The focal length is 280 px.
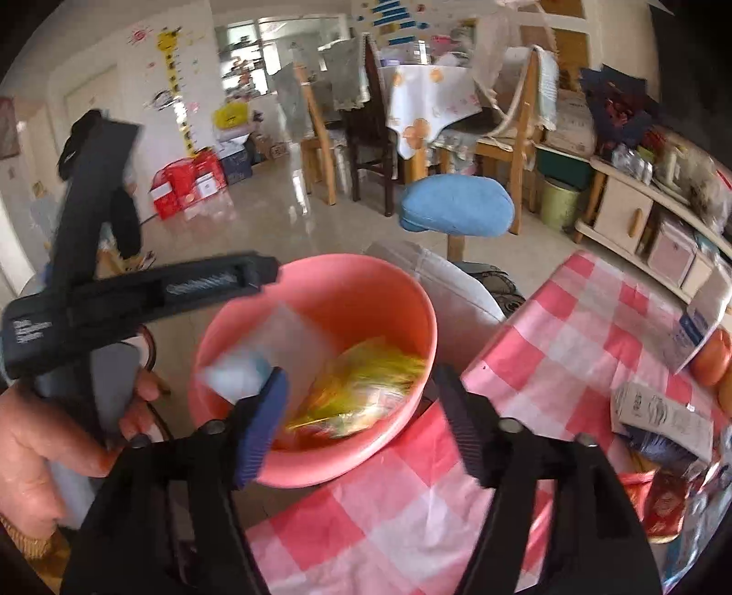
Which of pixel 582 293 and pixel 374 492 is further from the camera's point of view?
pixel 582 293

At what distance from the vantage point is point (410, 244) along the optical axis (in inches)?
13.83

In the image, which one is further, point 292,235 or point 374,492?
point 292,235

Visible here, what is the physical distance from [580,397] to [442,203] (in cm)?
44.9

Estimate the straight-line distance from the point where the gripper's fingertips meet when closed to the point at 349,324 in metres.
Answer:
0.182

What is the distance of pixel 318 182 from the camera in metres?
1.956

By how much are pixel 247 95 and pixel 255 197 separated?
156.6 cm

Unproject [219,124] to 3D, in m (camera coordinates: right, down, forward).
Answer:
(-1.474, -1.798, 2.217)

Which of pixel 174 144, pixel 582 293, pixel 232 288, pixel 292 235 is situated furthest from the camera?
pixel 174 144

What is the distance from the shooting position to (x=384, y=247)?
0.381 metres

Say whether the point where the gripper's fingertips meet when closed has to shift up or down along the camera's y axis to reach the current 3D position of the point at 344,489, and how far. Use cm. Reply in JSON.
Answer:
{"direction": "down", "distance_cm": 10.1}

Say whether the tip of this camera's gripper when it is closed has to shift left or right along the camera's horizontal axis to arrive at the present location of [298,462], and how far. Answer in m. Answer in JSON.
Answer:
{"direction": "left", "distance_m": 0.037}

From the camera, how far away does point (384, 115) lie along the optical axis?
99.2 cm

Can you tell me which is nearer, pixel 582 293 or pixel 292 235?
pixel 582 293

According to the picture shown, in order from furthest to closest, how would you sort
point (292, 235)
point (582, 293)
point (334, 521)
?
point (292, 235) > point (582, 293) > point (334, 521)

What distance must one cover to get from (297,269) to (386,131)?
105.5 cm

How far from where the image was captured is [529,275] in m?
0.973

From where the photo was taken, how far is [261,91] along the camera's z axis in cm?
272.0

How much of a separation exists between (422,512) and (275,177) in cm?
267.0

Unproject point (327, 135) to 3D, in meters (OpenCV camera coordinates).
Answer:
(-0.188, -0.889, 1.336)

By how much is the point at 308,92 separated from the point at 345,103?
29.0 cm

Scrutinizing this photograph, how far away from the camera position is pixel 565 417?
177mm

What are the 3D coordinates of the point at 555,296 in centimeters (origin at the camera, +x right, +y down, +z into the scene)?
(23.3, -0.2, 27.9)

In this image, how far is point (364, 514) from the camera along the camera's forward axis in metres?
0.152

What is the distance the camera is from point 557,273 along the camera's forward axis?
0.311m

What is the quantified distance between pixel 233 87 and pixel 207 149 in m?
1.181

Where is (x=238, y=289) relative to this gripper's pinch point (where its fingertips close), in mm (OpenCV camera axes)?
(-55, -40, -14)
